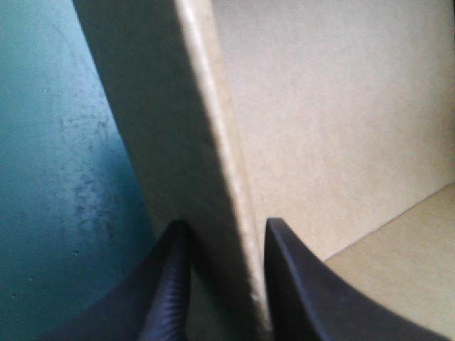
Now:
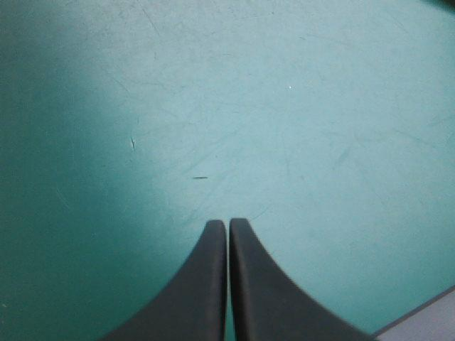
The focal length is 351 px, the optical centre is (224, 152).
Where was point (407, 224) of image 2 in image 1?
out of view
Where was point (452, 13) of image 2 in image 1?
out of view
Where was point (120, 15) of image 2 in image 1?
out of view
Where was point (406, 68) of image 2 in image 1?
out of view
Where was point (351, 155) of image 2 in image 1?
out of view
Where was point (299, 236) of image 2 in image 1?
out of view
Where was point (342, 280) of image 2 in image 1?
out of view
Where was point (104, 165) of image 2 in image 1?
out of view
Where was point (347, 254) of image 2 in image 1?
out of view
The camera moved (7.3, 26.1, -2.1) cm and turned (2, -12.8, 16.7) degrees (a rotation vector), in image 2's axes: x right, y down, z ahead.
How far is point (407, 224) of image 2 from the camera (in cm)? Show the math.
In image 1: out of view, so can't triangulate
Depth by eye ≈ 23.1 cm
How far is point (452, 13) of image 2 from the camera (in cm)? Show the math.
In image 1: out of view, so can't triangulate
Depth by eye ≈ 28.3 cm
